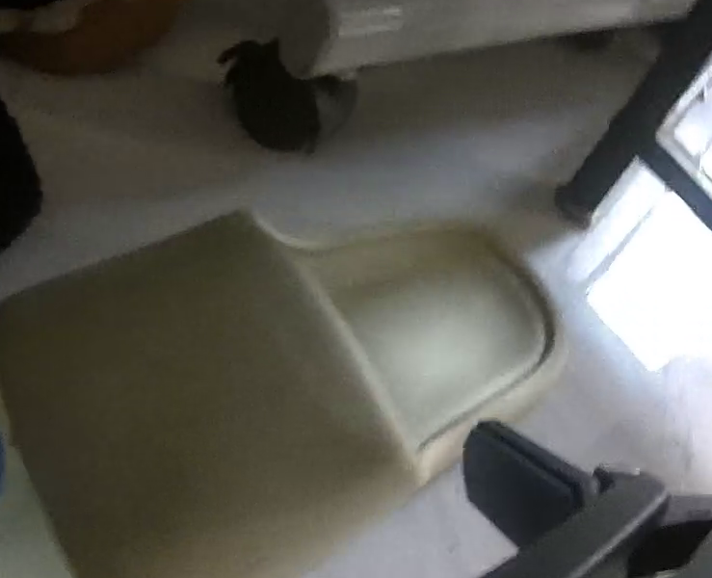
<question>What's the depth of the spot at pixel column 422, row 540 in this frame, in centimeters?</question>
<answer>Roughly 20.3 centimeters</answer>
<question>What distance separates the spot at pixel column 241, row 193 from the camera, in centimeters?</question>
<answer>Roughly 25.4 centimeters</answer>
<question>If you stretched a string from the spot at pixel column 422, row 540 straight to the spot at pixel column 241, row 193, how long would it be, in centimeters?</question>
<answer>Roughly 13.5 centimeters</answer>
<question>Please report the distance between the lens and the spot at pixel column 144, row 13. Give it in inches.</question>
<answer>Roughly 9.8 inches</answer>
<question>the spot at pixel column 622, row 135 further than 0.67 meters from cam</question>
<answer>No</answer>
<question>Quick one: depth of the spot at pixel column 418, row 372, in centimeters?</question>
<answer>Roughly 23.7 centimeters</answer>
